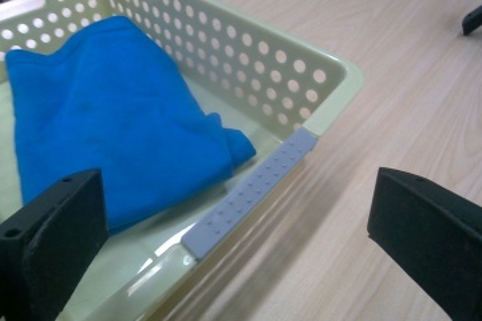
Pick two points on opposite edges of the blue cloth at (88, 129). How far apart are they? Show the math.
True span: about 14.7 cm
Edges: (17, 164), (183, 83)
Span in the image = sqrt((183 - 17)^2 + (164 - 83)^2) = 185 px
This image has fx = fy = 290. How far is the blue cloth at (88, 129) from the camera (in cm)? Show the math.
Depth = focal length * true span / span in the image = 290 * 14.7 / 185 = 23.0 cm
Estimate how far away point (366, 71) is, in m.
0.303
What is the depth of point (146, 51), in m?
0.274
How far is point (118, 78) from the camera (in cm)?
25.0
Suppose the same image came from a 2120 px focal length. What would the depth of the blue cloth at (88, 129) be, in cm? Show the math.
Depth = focal length * true span / span in the image = 2120 * 14.7 / 185 = 168.5 cm
